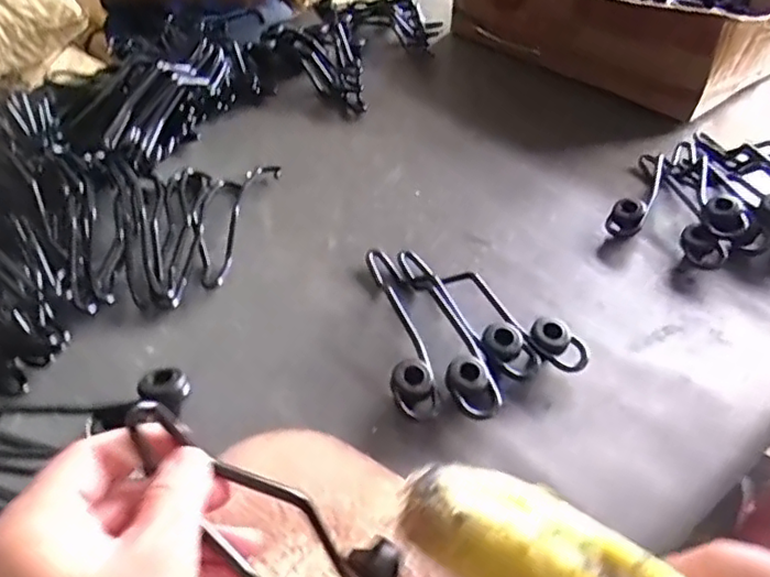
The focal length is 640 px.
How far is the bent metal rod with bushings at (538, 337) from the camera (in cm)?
55.3
